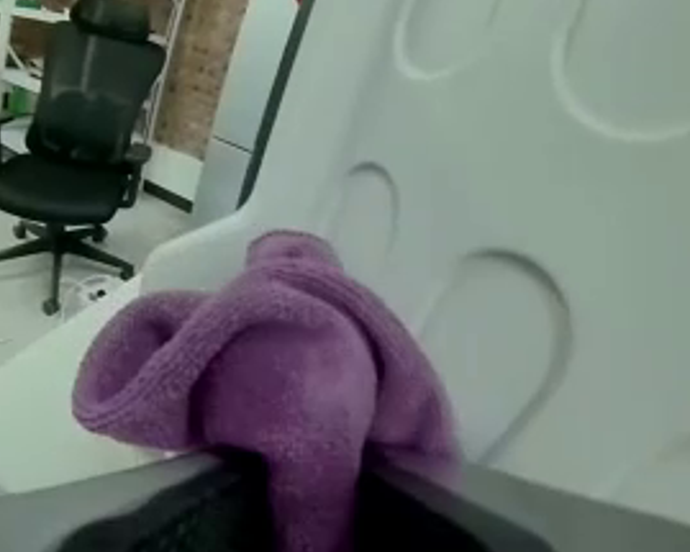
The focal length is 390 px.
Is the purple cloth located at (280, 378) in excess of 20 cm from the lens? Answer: No.
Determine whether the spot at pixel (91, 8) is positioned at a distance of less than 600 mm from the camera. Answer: No.
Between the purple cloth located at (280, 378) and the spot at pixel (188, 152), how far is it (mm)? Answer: 2421
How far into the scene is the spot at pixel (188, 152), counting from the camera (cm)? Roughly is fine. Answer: 218
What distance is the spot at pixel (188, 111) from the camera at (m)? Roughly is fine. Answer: 2.09
